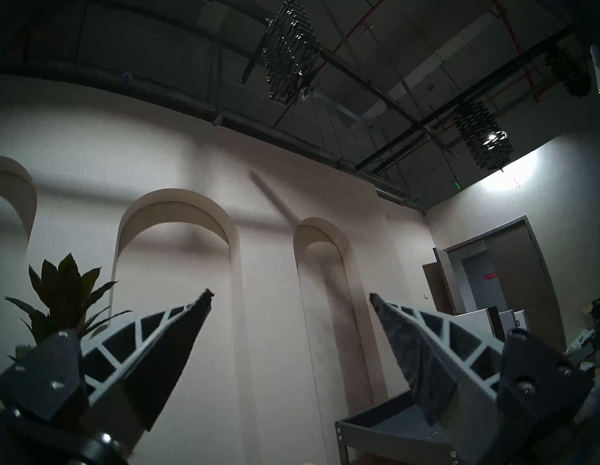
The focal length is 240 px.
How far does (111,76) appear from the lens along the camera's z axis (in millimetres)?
1612

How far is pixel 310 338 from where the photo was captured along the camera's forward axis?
2011 mm

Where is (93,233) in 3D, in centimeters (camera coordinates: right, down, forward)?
(-117.4, 0.6, 121.7)

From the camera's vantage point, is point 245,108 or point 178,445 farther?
point 245,108

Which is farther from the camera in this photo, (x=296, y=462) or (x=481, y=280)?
(x=481, y=280)

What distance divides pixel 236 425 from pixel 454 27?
5770 mm

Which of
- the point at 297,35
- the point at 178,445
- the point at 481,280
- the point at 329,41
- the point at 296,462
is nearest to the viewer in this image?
the point at 297,35

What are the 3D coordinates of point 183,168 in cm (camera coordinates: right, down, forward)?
(-88.2, -48.6, 175.9)

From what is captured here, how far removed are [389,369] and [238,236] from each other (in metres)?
1.824

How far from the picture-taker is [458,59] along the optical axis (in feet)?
12.816

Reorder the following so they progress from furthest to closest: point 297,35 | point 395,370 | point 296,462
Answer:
point 395,370, point 296,462, point 297,35

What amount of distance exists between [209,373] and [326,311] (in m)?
1.161

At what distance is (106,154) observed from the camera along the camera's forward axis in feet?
4.711

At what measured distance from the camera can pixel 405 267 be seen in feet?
11.427

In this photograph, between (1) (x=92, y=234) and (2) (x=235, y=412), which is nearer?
(1) (x=92, y=234)

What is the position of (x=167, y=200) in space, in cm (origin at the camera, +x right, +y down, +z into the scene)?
(-100.1, -24.3, 176.2)

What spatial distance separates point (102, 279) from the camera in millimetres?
1164

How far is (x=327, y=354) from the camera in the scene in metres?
2.043

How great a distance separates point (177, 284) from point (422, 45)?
5016 millimetres

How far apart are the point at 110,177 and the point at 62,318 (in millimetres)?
964

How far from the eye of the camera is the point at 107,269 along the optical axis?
119.8 centimetres

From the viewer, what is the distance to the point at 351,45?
3.626 m

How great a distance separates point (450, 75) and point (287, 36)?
4956 mm
